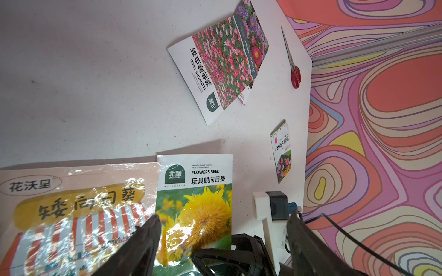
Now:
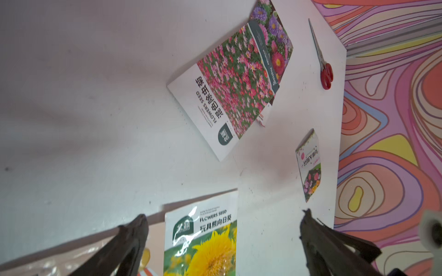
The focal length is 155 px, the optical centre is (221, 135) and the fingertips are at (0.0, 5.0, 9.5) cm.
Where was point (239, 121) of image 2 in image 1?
[224, 95]
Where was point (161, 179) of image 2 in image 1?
[158, 127]
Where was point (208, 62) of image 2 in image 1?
[201, 38]
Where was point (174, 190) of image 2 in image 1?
[168, 140]
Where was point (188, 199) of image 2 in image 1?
[180, 150]
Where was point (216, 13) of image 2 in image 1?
[209, 1]
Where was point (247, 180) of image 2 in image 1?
[229, 149]
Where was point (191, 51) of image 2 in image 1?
[187, 25]
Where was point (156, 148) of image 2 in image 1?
[155, 98]
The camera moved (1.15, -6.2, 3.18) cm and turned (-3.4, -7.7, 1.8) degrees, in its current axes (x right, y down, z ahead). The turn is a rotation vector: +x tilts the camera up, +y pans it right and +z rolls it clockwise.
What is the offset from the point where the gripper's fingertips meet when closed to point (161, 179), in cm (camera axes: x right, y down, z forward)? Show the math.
Same point in image 1: (158, 127)
Lens distortion: small
With the camera's turn undone = (158, 127) rotated by (3.4, 7.7, -1.8) degrees = (181, 120)
Parallax in y = 120 - 179 = -59 px
Pixels from centre = 120 - 135 = -15 px
Depth = (focal length * move down - pixels from centre * move ahead) / parallax = (155 * (-6.2) - (-15) * 3.18) / (-59) = (-961 - (-47.7)) / (-59) = -913.3 / (-59) = 15.5 cm
Right of the camera ~ -6.0 cm
Down from the camera ~ 4.2 cm
Offset = (right, down, depth) - fingertips = (-6.0, 4.2, 15.5) - (0.0, 5.0, 9.5) = (-6.0, -0.8, 6.0) cm
Between the fingers? no
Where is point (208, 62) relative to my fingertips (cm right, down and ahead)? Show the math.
Same point in image 1: (201, 38)
Lens distortion: small, but non-square pixels can throw off triangulation
Depth by eye ~ 18.8 cm
Right of the camera ~ -1.6 cm
Down from the camera ~ -8.3 cm
Offset = (right, down, depth) - fingertips = (-1.6, -8.3, 18.8) - (0.0, 5.0, 9.5) = (-1.6, -13.3, 9.3) cm
Between the fingers? no
